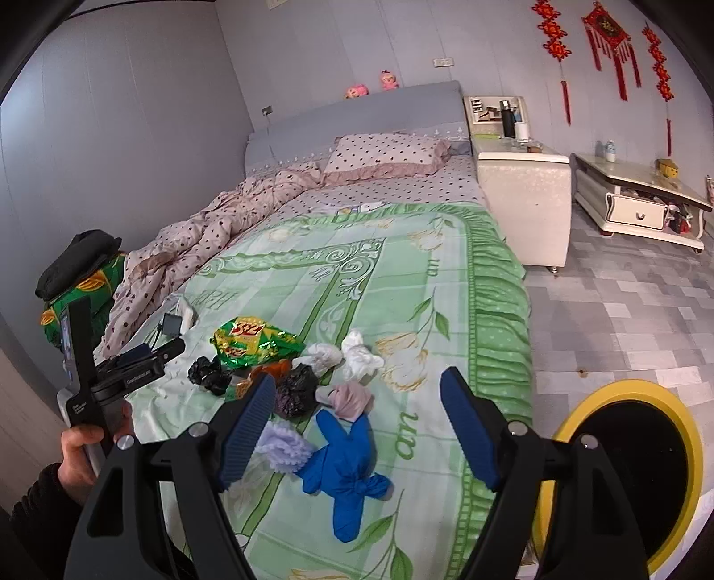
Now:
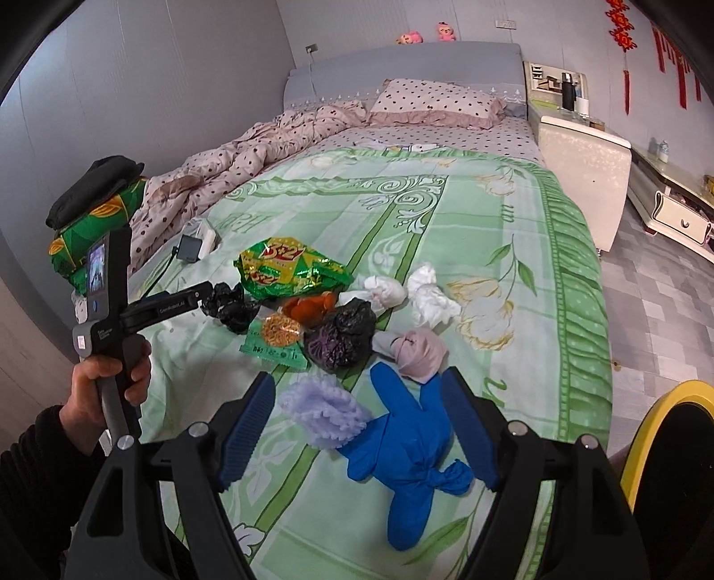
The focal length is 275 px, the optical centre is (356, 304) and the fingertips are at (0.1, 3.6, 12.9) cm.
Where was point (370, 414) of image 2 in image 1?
[315, 447]
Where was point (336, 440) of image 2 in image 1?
[290, 465]
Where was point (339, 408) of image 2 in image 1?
[289, 442]
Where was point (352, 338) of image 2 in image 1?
[299, 394]
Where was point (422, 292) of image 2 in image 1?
[351, 353]
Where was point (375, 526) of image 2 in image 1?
[324, 525]
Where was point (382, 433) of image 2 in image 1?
[323, 459]
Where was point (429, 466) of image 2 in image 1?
[355, 478]
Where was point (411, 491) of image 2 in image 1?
[345, 497]
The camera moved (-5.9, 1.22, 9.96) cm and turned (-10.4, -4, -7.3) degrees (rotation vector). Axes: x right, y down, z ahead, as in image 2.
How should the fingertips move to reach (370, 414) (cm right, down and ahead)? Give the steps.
Match in image 1: (315, 447)
Lens distortion: too large to triangulate
Depth: about 23.2 cm
Right of the camera: about 1.2 cm
Down from the camera: about 9.9 cm
From the fingertips = (right, down, depth) - fingertips = (1.2, 9.9, 23.2) - (0.1, 3.6, 12.9) = (1.1, 6.3, 10.3) cm
If I closed now, would that point be between the fingertips? no
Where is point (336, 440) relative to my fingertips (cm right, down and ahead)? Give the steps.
Match in image 1: (290, 465)
Lens distortion: too large to triangulate
Depth: about 21.2 cm
Right of the camera: about -1.7 cm
Down from the camera: about 11.5 cm
From the fingertips = (right, down, depth) - fingertips = (-1.7, 11.5, 21.2) - (0.1, 3.6, 12.9) = (-1.8, 7.9, 8.3) cm
If I closed now, would that point be between the fingertips? no
